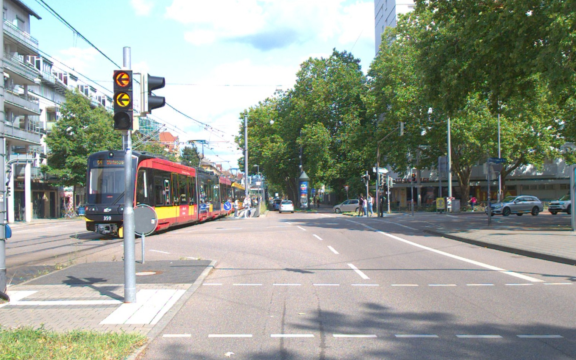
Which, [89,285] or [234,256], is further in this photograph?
[234,256]

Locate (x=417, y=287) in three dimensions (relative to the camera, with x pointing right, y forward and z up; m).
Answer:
(2.23, 10.52, -1.76)

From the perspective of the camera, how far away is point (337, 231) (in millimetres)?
27844

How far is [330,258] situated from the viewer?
1584cm

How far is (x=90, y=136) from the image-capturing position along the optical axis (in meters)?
65.8

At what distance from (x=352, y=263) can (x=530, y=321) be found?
690cm

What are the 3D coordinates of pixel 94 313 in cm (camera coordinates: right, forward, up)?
(-253, 793, -167)

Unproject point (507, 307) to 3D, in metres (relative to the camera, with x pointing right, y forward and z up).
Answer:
(3.07, 8.56, -1.69)

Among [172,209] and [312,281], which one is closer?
[312,281]

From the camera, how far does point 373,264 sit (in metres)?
14.4

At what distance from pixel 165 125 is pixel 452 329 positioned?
43879 mm

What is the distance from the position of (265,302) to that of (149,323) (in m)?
2.03

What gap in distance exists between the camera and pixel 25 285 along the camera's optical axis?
1061 cm

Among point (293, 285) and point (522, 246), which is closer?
point (293, 285)

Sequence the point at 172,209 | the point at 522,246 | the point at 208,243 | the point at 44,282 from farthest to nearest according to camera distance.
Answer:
1. the point at 172,209
2. the point at 208,243
3. the point at 522,246
4. the point at 44,282

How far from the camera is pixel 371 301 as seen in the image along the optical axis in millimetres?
9029

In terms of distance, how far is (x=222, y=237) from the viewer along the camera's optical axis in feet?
79.8

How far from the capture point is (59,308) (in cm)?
844

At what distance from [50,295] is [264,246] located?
1109 centimetres

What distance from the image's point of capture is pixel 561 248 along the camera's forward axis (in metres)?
16.6

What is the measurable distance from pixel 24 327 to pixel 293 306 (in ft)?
11.6

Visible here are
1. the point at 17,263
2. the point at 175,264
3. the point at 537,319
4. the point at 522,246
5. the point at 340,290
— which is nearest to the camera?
the point at 537,319

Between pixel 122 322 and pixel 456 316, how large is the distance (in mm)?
4162
